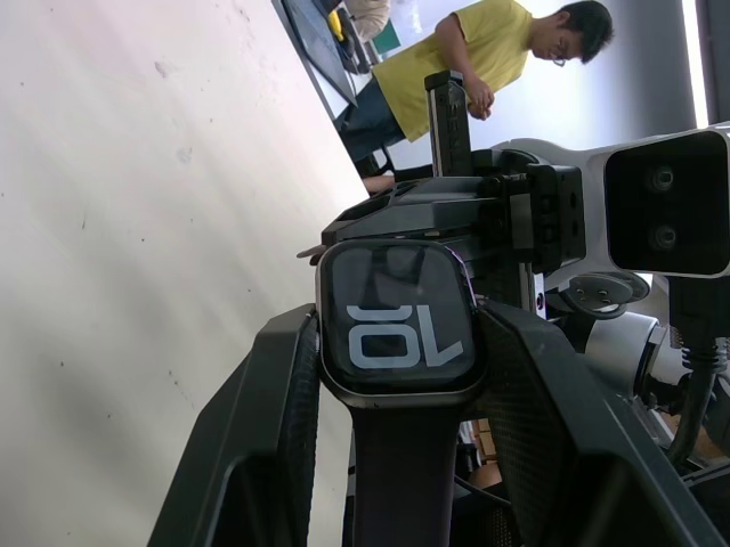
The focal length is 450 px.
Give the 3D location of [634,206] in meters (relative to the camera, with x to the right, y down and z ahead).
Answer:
(0.090, -0.022, 0.149)

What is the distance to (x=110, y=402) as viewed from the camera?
15.6 cm

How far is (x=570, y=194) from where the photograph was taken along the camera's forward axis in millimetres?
160

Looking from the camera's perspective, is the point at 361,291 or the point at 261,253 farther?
the point at 261,253

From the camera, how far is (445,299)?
10.0cm

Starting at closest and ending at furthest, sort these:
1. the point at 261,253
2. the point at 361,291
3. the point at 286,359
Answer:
the point at 286,359 < the point at 361,291 < the point at 261,253

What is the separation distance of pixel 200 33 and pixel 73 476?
12.13 inches

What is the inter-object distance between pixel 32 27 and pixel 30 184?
80 millimetres

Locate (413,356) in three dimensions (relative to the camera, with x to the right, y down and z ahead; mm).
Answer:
(10, 17, 90)

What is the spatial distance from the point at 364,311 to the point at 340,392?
0.061ft

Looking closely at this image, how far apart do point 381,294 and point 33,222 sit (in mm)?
134

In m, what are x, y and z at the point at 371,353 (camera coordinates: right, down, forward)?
(0.001, 0.016, 0.090)

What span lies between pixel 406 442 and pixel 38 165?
0.168 metres

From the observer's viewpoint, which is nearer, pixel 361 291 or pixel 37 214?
pixel 361 291

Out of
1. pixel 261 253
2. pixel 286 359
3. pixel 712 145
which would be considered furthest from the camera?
pixel 261 253

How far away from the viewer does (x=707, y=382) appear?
151mm

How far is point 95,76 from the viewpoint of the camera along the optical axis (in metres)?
0.212

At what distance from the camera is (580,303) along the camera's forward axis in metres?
0.315

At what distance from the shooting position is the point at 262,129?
1.216 feet

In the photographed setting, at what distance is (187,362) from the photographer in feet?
0.641

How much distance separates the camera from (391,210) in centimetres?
11.7

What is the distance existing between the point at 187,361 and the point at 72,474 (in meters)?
0.065

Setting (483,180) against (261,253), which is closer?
(483,180)
